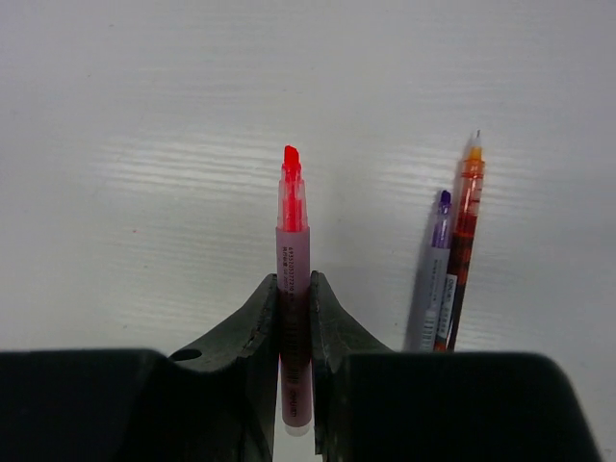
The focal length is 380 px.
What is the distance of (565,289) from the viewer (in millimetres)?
174

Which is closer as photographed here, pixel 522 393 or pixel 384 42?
pixel 522 393

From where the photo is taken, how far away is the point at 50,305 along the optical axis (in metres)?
0.200

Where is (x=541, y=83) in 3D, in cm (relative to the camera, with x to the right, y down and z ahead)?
(10.3, -6.7, 16.7)

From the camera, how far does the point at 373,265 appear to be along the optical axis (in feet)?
0.596

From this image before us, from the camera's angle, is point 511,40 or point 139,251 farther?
point 139,251

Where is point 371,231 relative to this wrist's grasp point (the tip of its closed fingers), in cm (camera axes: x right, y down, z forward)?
(3.4, -2.0, 3.1)

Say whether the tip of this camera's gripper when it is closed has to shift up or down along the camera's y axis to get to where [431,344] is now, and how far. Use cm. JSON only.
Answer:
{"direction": "down", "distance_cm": 3.1}

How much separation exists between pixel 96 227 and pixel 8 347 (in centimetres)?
8.6

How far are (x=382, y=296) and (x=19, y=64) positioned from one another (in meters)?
0.214

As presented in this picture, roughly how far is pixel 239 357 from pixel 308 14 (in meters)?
0.161

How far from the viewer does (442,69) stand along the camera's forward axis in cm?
17.0

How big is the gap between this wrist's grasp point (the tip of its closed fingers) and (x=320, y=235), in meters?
0.040

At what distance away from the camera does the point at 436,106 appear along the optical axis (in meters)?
0.172

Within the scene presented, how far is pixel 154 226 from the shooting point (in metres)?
0.191

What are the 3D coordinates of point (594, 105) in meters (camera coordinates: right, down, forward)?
(0.125, -0.057, 0.165)

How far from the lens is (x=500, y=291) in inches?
6.96

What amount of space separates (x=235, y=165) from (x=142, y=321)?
0.094 m

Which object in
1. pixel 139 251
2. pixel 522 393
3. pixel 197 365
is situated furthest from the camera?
pixel 139 251

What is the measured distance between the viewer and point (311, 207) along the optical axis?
0.182m

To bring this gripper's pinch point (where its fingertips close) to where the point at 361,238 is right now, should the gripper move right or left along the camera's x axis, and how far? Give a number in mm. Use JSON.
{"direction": "right", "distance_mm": 30}

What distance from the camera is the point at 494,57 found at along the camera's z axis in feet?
0.550

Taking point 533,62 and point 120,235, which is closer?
point 533,62

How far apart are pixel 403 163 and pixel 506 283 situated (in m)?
0.074

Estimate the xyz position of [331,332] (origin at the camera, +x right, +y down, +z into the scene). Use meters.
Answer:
(0.005, 0.023, 0.088)

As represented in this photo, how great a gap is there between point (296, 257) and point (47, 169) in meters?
0.155

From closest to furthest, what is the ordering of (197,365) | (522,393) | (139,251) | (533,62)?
(522,393) → (197,365) → (533,62) → (139,251)
